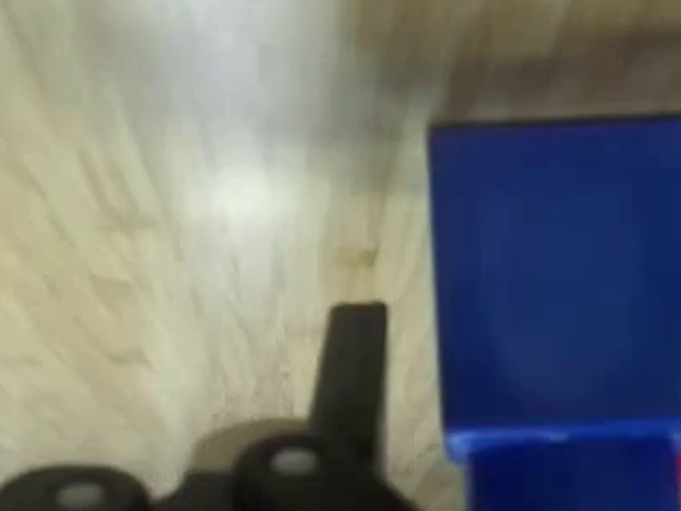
[request] Estimate the true distance between the surface at (604,169) and the surface at (196,250).
A. 3 inches
B. 2 inches
[reply] A.
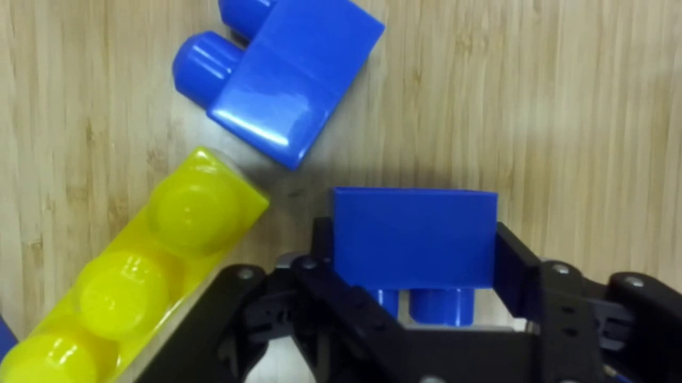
[request] Estimate the true distance between the small squarish brick at pixel (414,240) and the yellow brick at pixel (128,288).
A. 7 inches
B. 4 inches
[reply] B.
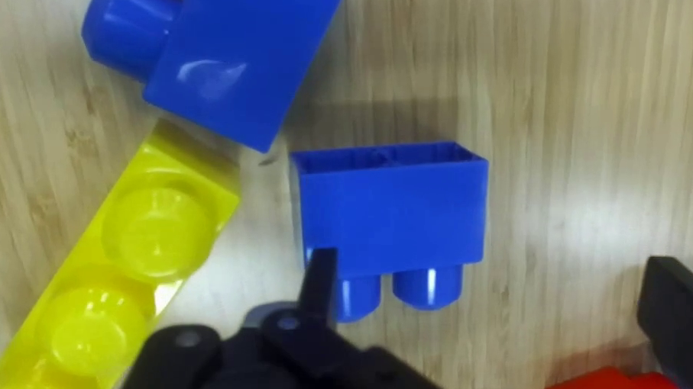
[request] Estimate the true distance between the surface at (386,340) and the yellow brick at pixel (107,294). A rough figure will do.
[reply] 5 inches
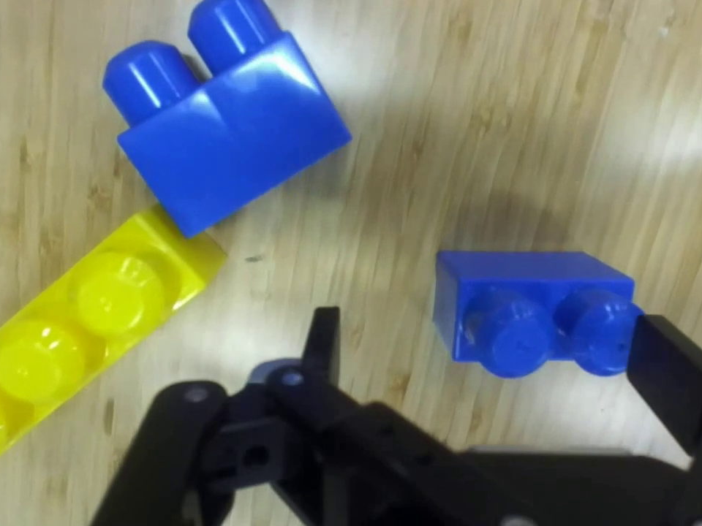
[request] Estimate the true distance between the surface at (553,93) and the yellow brick at pixel (64,344).
A. 7 inches
B. 4 inches
[reply] A.
